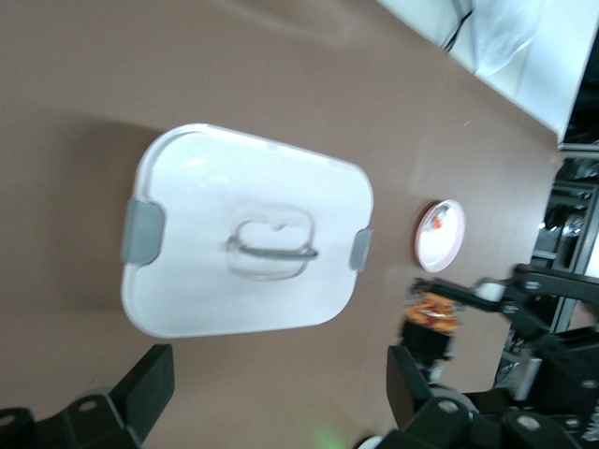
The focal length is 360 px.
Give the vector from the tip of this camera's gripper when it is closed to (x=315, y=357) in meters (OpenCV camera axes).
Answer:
(0.039, 0.210, 0.597)

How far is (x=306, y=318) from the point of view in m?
0.514

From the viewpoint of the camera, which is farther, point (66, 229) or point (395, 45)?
point (395, 45)

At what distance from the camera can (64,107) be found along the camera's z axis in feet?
1.391

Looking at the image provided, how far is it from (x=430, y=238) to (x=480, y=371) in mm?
666

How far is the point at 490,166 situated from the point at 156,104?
0.881 meters

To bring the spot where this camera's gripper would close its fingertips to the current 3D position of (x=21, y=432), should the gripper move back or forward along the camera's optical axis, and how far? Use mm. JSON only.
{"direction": "back", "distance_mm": 69}

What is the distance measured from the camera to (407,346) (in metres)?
0.297

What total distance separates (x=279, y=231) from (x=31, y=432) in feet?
1.187

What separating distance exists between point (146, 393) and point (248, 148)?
316mm

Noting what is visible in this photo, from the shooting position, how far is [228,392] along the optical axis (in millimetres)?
651

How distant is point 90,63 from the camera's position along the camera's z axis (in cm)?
43.0

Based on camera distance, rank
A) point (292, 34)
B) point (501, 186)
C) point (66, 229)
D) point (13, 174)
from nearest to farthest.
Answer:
1. point (13, 174)
2. point (66, 229)
3. point (292, 34)
4. point (501, 186)

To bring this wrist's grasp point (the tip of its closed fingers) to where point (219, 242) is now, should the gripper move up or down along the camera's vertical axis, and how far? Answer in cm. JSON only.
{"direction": "up", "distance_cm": 4.6}

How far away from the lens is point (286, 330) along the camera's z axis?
69.8 centimetres

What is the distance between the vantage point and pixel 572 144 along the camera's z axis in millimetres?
1188

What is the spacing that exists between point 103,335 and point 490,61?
1.005 m

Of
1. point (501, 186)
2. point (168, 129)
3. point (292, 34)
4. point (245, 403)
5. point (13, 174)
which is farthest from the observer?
point (501, 186)

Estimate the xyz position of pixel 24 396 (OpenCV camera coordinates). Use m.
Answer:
(-0.359, 0.217, 0.466)

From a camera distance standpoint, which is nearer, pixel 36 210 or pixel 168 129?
pixel 36 210

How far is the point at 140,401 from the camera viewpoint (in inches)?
4.80

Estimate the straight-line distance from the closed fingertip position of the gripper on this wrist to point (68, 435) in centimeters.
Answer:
8.7

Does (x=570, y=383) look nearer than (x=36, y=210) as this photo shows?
Yes

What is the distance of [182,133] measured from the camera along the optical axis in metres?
0.363

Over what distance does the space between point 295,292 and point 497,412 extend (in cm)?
28.0

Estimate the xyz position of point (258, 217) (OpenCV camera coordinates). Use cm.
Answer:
(-5.2, -1.3, 43.4)

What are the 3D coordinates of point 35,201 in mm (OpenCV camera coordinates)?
(-318, -32, 428)
